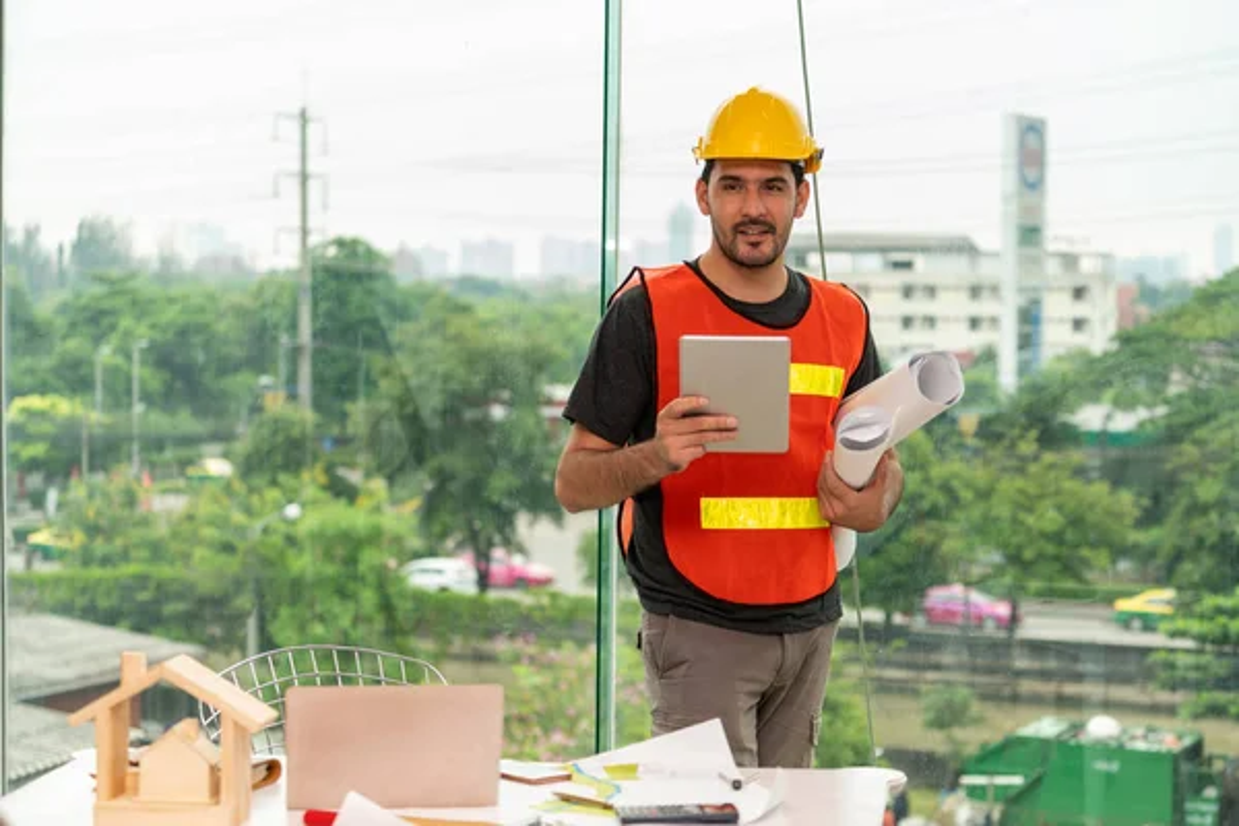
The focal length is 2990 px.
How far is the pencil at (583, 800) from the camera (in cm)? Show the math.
Edge pixels: (554, 795), (613, 805)
True size across the line of sight ≈ 10.4 cm
Size in the image = √((613 - 554)² + (805 - 795)²) = 60 px
Distance from the camera = focal length · true size / size in the image = 2990 · 10.4 / 60 = 518.3 cm
